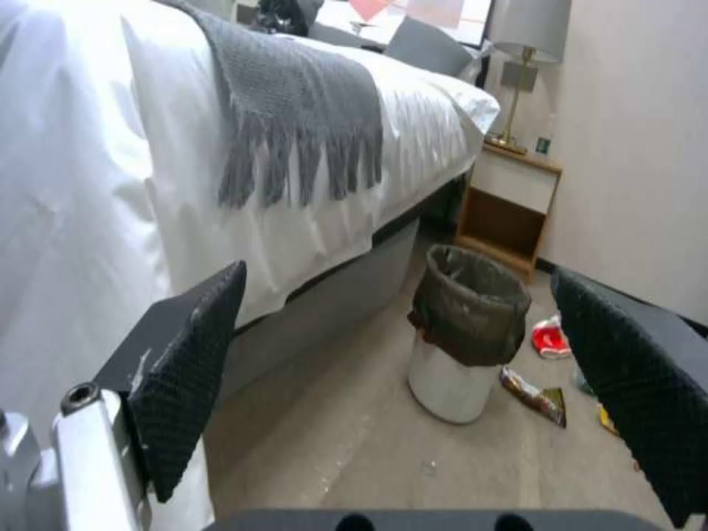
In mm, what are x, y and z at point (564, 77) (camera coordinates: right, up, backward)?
(1016, 682, -1712)

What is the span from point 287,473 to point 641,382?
2.008 ft

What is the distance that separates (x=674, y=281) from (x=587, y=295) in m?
2.16

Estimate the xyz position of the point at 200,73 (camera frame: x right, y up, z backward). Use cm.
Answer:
(-16.1, 15.3, -37.8)

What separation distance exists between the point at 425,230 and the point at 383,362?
3.570ft

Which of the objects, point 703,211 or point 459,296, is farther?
point 703,211

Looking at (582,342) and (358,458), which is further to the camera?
(358,458)

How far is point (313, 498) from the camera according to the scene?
595 millimetres

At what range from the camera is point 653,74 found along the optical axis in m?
1.58

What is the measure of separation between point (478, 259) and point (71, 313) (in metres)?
0.86

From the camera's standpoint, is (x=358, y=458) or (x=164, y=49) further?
(x=358, y=458)

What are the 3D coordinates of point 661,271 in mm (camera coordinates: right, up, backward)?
(1477, -16, -1703)

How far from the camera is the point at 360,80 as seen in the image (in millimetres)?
687

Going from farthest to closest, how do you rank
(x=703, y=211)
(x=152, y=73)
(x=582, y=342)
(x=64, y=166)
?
(x=703, y=211), (x=152, y=73), (x=64, y=166), (x=582, y=342)

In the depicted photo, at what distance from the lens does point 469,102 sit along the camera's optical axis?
1410 millimetres

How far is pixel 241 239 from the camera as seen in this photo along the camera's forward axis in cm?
45.1

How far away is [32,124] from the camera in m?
0.28

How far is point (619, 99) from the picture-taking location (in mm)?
1643

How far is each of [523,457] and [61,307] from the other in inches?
33.95

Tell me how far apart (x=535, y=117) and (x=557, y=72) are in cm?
17.3

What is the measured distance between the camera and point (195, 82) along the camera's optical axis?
372 millimetres

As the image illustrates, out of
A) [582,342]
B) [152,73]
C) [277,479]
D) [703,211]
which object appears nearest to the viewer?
[582,342]

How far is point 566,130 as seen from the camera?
1.75m
